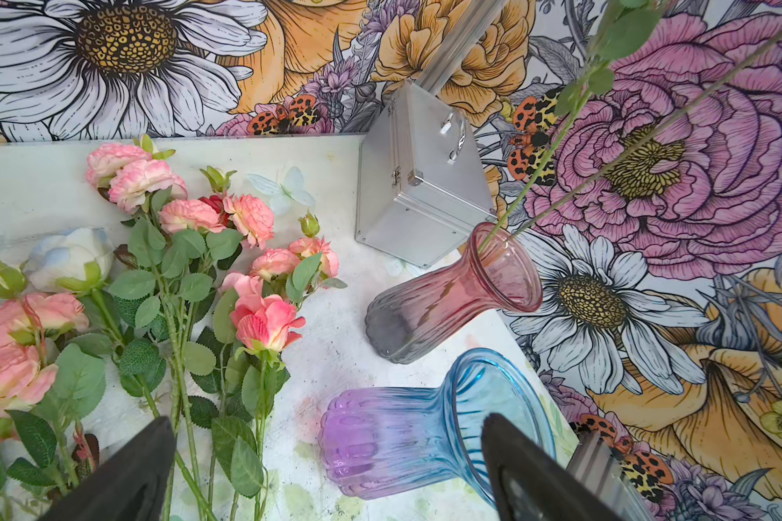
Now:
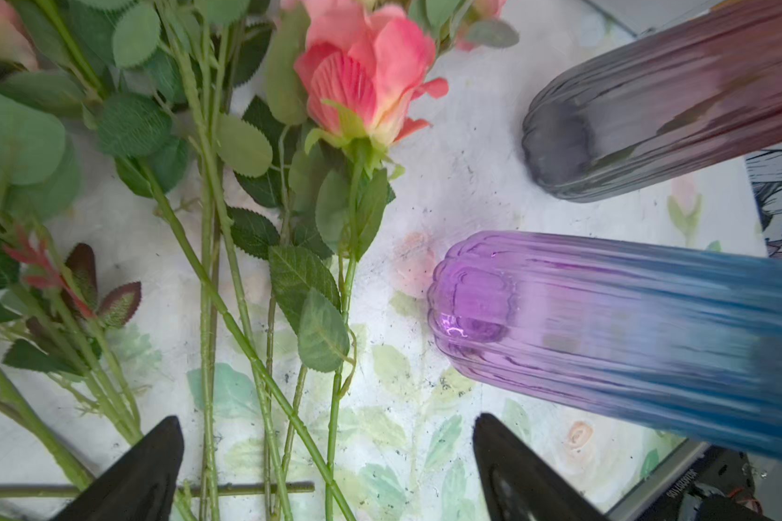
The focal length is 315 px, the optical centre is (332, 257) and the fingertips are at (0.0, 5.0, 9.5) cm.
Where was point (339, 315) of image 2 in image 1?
[256, 456]
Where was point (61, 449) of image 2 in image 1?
out of view
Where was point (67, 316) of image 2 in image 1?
[76, 484]
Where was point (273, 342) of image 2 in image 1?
[212, 492]
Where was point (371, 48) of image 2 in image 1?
[264, 313]
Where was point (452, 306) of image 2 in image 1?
[336, 442]
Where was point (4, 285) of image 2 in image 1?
[47, 464]
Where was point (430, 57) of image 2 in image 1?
[293, 311]
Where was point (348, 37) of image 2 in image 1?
[255, 307]
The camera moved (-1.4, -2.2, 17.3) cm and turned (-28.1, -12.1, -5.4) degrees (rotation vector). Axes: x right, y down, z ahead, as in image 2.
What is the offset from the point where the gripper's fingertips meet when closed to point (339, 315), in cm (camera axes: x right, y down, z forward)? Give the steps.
In image 1: (256, 456)
Lens distortion: small, but non-square pixels can throw off triangulation
Depth ≈ 17.3 cm
Right of the camera ≈ 0.3 cm
Down from the camera ≈ 3.0 cm
From the fingertips = (right, down, depth) - fingertips = (0.3, 3.0, 17.3) - (0.0, 5.0, 9.5) = (0.3, -2.0, 7.8) cm
Would the fingertips close on that exact spot? no
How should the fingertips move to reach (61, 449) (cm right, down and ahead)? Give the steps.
In image 1: out of view, so can't triangulate
Depth ≈ 16.9 cm
Right of the camera ≈ -14.6 cm
Down from the camera ≈ 9.7 cm
From the fingertips = (right, down, depth) - fingertips = (-14.6, 9.7, 16.9) - (0.0, 5.0, 9.5) = (-14.6, 4.7, 7.4) cm
Would the fingertips close on that exact spot? no
